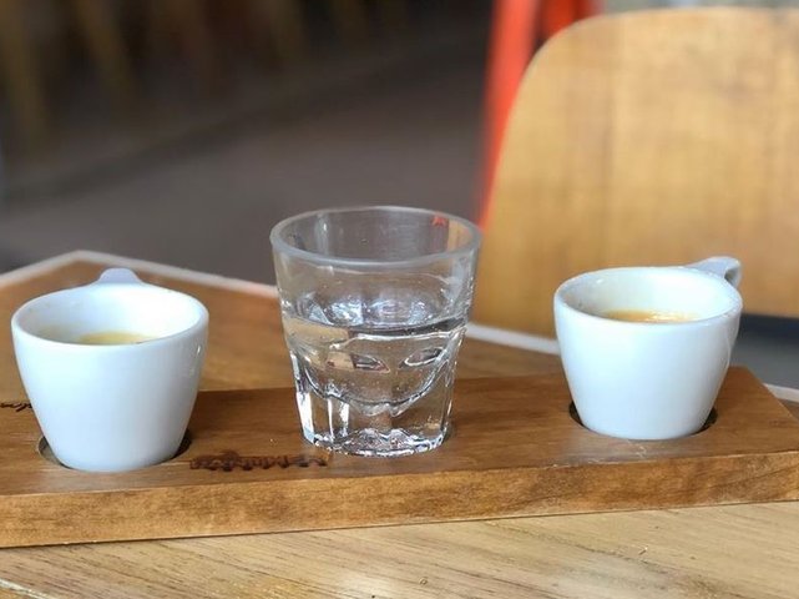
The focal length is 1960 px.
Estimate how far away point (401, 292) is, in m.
0.67
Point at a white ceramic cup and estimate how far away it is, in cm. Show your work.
Position in the image: (112, 377)
Edges: (110, 270), (112, 469)
Span in pixels = √((112 − 110)² + (469 − 270)²) = 199 px
Real span ≈ 6.8 cm
Depth = focal length × real span / span in pixels = 1960 × 6.8 / 199 = 67.0 cm
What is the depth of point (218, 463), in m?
0.68
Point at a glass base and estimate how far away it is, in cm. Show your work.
Position in the image: (377, 423)
Edges: (302, 423), (449, 421)
Span in pixels = √((449 − 302)² + (423 − 421)²) = 147 px
Real span ≈ 5.2 cm
Depth = focal length × real span / span in pixels = 1960 × 5.2 / 147 = 69.3 cm
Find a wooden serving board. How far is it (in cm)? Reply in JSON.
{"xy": [362, 493], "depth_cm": 66.3}
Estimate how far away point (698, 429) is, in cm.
70.4
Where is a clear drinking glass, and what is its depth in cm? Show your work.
Position in the image: (375, 322)
Edges: (373, 454), (375, 207)
Span in pixels = √((375 − 373)² + (454 − 207)²) = 247 px
Real span ≈ 8.7 cm
Depth = focal length × real span / span in pixels = 1960 × 8.7 / 247 = 69.0 cm
